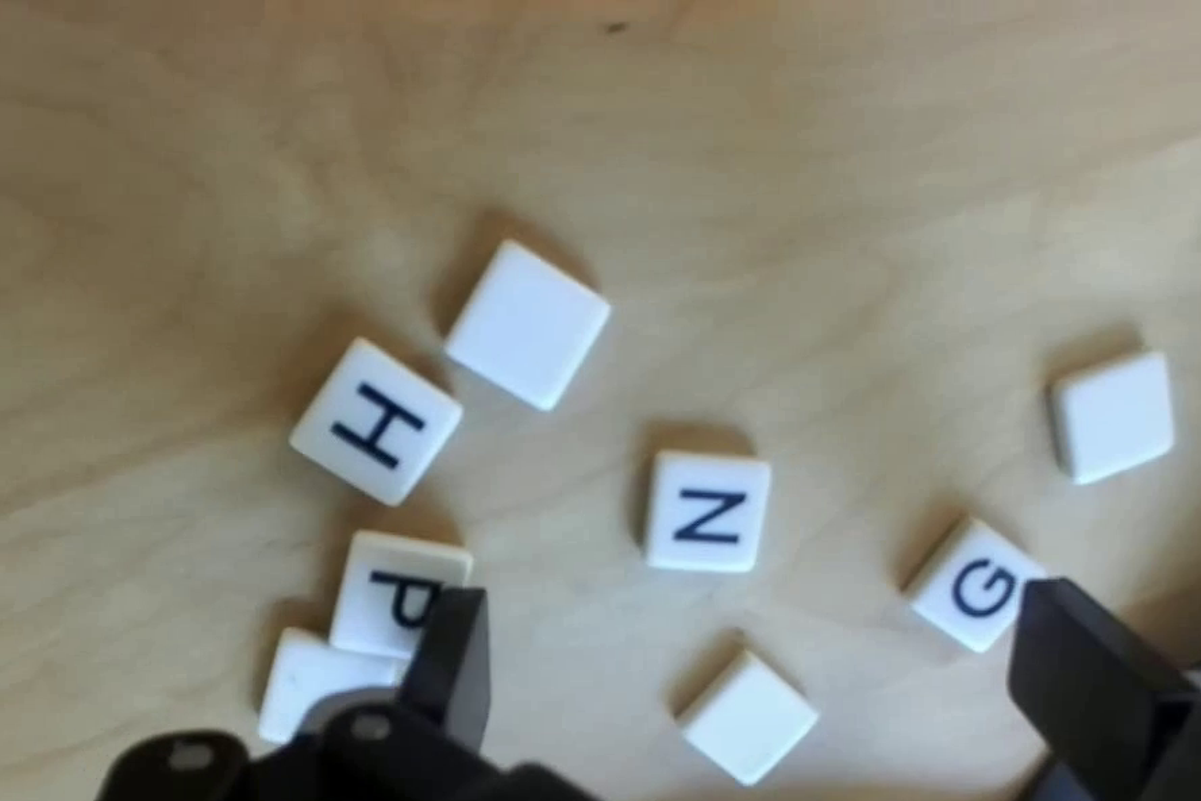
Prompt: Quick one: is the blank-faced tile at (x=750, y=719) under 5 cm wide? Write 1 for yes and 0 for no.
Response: 1

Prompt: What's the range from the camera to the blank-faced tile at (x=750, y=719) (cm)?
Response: Approximately 17.3 cm.

